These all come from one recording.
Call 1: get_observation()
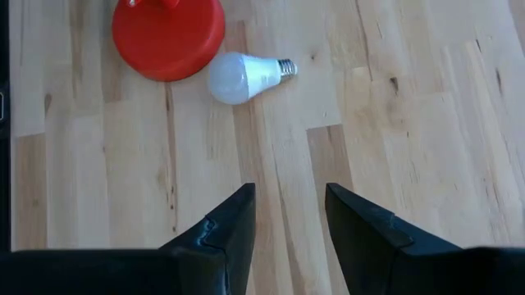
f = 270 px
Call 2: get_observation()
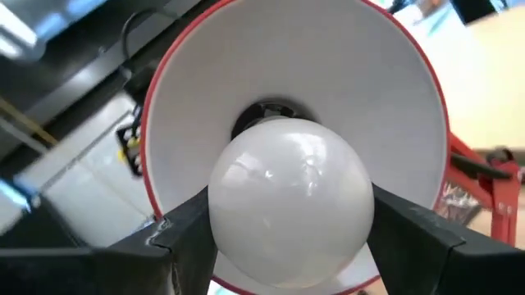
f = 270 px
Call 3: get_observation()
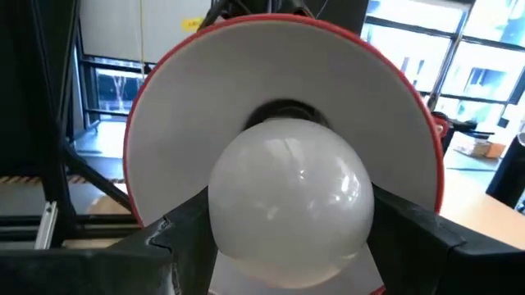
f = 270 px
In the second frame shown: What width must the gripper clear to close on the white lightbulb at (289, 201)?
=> approx. 5.4 cm
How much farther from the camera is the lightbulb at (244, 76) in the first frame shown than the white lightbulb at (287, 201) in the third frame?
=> 20.7 cm
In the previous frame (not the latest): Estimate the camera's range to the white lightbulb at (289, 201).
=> approx. 7.9 cm
